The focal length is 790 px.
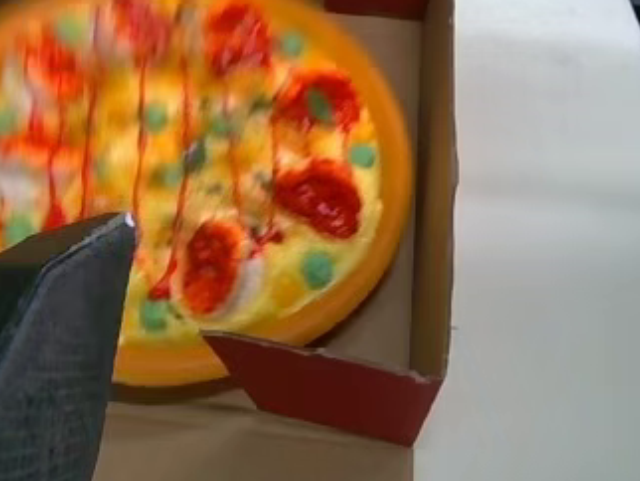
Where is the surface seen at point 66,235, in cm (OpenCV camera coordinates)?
(-2.8, -0.1, 8.9)

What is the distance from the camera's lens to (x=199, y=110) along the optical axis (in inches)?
11.14

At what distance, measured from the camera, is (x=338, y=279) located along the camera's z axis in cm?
24.7

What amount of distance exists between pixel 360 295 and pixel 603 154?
0.425 ft

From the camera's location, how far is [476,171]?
0.303 m

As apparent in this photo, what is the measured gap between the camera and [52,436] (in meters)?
0.075

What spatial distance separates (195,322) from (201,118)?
0.082 m

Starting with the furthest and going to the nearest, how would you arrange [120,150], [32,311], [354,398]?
[120,150], [354,398], [32,311]

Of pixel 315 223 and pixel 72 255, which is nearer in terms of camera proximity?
pixel 72 255

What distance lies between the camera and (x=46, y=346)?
0.074 m

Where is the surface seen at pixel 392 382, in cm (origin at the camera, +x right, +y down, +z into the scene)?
(1.9, 3.6, 20.5)

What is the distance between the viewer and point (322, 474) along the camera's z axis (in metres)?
0.223

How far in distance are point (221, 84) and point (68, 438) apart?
0.728ft

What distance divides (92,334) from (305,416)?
0.499 feet

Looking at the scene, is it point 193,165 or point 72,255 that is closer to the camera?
point 72,255

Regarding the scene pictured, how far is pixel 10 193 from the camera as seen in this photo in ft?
0.845

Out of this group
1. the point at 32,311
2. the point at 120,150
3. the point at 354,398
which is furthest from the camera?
the point at 120,150

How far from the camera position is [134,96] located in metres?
0.284

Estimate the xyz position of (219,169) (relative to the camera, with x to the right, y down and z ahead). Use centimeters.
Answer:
(-3.4, -2.5, 26.9)

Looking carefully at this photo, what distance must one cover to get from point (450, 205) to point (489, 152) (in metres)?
0.087

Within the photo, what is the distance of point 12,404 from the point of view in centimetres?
6.7

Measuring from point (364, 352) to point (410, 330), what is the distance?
0.017m

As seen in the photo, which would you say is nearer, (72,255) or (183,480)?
(72,255)
